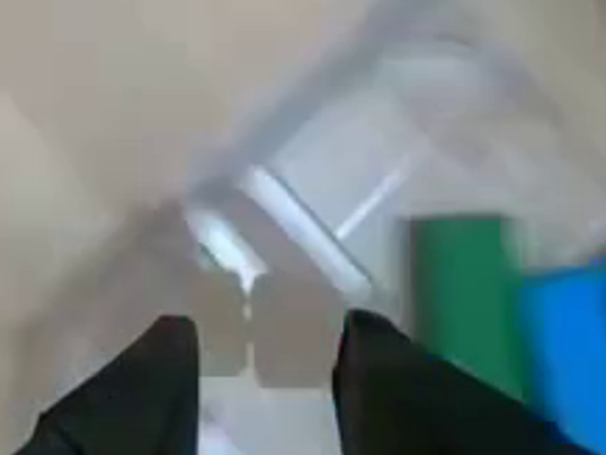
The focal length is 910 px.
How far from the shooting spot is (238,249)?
257 millimetres

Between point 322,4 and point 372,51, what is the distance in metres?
0.020

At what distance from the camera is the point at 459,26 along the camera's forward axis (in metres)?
0.270

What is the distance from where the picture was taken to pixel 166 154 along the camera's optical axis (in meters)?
0.254

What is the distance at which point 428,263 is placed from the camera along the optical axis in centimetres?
25.5

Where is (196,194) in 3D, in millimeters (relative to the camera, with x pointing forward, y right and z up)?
(255, -31, 10)

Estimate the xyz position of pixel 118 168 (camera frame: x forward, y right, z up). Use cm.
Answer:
(25.1, -5.2, 1.7)

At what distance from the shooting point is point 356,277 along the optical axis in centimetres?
26.3

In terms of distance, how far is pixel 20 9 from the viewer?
247 millimetres

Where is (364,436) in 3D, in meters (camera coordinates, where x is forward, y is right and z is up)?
(0.096, 0.006, -0.022)

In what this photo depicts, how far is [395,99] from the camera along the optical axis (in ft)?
0.874

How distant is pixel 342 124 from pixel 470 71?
0.041 metres

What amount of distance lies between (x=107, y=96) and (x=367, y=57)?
7.6 centimetres

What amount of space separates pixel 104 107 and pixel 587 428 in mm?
158

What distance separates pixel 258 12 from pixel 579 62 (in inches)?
3.80

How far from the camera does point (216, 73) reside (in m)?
0.257

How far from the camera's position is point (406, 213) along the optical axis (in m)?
0.267

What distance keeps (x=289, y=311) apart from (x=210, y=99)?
0.211 ft
